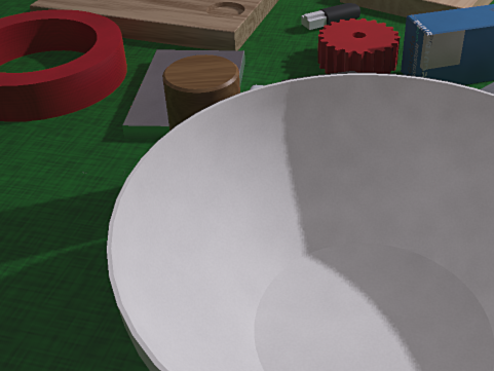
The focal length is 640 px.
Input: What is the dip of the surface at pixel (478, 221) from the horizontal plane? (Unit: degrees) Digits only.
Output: 41
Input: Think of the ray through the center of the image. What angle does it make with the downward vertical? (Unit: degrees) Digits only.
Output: 51
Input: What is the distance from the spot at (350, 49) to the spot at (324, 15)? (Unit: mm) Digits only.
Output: 77
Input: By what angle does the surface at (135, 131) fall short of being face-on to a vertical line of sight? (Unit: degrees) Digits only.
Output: 89
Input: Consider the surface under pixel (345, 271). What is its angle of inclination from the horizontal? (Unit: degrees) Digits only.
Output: 0
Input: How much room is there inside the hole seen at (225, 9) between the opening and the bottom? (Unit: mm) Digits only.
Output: 4
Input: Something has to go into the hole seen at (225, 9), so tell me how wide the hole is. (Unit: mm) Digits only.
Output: 28
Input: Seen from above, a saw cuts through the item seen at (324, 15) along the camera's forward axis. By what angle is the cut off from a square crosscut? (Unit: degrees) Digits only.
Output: 26
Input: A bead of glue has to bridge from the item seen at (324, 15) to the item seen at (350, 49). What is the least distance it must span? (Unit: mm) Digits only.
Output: 27
